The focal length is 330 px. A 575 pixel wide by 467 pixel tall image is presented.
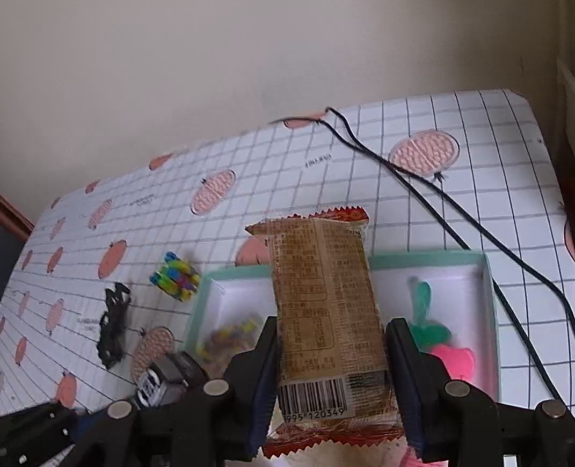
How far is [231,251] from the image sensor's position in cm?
33.3

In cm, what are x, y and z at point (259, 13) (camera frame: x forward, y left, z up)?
(36.9, 4.7, 29.1)

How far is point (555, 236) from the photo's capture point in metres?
0.18

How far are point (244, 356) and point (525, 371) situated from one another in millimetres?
176

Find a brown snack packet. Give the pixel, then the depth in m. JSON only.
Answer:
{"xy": [327, 291], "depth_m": 0.106}

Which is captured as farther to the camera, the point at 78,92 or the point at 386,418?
the point at 78,92

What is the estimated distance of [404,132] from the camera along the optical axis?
12.47 inches

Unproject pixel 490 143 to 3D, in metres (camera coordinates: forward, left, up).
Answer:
(0.259, -0.187, 0.087)

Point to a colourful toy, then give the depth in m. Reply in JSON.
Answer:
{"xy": [175, 283], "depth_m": 0.303}

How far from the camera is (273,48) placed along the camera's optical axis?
412 mm

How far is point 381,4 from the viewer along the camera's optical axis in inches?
12.43

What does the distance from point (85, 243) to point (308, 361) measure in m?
0.59

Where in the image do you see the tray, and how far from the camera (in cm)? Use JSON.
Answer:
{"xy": [434, 258], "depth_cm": 20.1}

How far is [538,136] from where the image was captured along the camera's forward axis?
235 mm

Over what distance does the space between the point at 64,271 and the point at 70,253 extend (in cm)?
4.1

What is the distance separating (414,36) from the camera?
33.8 centimetres

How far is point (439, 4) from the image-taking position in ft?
0.95

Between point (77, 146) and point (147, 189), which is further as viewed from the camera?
point (77, 146)

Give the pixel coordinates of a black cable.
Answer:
(475, 223)

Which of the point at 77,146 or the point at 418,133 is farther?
the point at 77,146

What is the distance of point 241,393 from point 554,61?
1.567 feet
